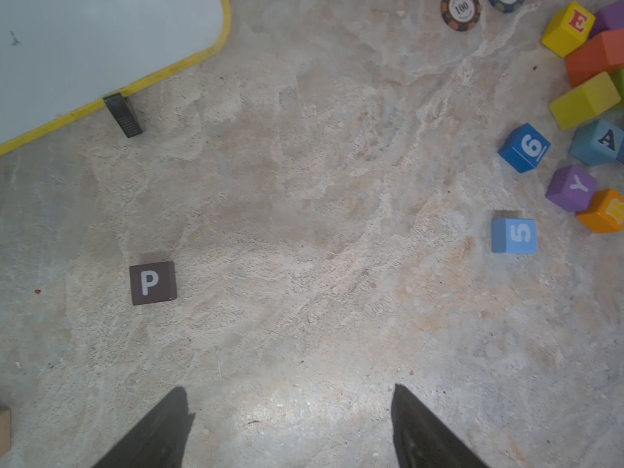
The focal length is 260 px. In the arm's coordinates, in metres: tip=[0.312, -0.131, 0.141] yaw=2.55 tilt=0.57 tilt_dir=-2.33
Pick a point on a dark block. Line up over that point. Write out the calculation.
Dark block: at (153, 277)
Spot straight below the gripper: (276, 323)
Offset right in the image: about -0.095 m
Offset up in the image: about 0.037 m
Image right, in the arm's axes = (cos(yaw), sin(yaw)) = (cos(2.55), sin(2.55)) = (-0.830, 0.558)
Image up, in the arm's axes = (-sin(yaw), cos(yaw)) = (-0.558, -0.830)
Move = offset right * image right + offset up * image up = -0.095 * (-0.830, 0.558) + 0.037 * (-0.558, -0.830) = (0.058, -0.084) m
New position = tip + move = (0.312, -0.131) + (0.058, -0.084) = (0.370, -0.215) m
Length of the move = sqrt(0.058^2 + (-0.084)^2) = 0.102 m
Lined up to begin with (within 0.02 m)? 0.102 >= 0.02, so no
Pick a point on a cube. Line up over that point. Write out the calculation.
Cube: at (525, 148)
Spot straight below the gripper: (276, 323)
Offset right in the image: about 0.227 m
Offset up in the image: about 0.146 m
Image right, in the arm's axes = (cos(yaw), sin(yaw)) = (cos(2.55), sin(2.55)) = (-0.830, 0.558)
Image up, in the arm's axes = (-sin(yaw), cos(yaw)) = (-0.558, -0.830)
Move = offset right * image right + offset up * image up = 0.227 * (-0.830, 0.558) + 0.146 * (-0.558, -0.830) = (-0.270, 0.005) m
New position = tip + move = (0.312, -0.131) + (-0.270, 0.005) = (0.042, -0.126) m
Length of the move = sqrt((-0.270)^2 + 0.005^2) = 0.270 m
Lined up to begin with (within 0.02 m)? 0.270 >= 0.02, so no
